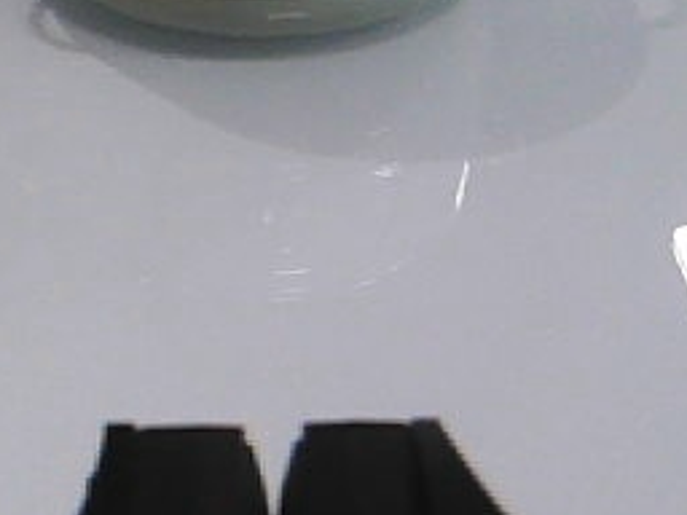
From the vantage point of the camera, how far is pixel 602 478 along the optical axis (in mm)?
404

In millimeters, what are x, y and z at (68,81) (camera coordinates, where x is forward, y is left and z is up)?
(592, 125, 80)

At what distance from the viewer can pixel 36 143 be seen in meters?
0.551

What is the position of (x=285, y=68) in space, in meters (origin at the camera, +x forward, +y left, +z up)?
(0.607, 0.027, 0.088)

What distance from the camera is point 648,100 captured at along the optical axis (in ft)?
1.948

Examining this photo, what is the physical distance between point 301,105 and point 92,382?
0.626 ft

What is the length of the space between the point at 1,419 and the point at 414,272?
155 millimetres

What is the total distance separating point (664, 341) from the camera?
45.6 centimetres

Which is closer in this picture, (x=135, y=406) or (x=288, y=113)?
(x=135, y=406)

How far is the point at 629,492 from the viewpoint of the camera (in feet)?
1.316

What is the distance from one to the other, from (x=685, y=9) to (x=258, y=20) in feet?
0.741

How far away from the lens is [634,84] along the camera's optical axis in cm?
60.7

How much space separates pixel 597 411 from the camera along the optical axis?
0.427 metres

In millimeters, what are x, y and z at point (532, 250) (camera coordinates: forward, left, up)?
(496, -70, 3)

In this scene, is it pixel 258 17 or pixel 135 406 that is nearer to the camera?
pixel 135 406

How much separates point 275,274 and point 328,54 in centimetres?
17.1

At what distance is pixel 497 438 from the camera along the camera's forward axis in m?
0.415

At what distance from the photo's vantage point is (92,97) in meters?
0.580

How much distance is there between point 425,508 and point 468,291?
0.370 m

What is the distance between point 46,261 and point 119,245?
1.09 inches
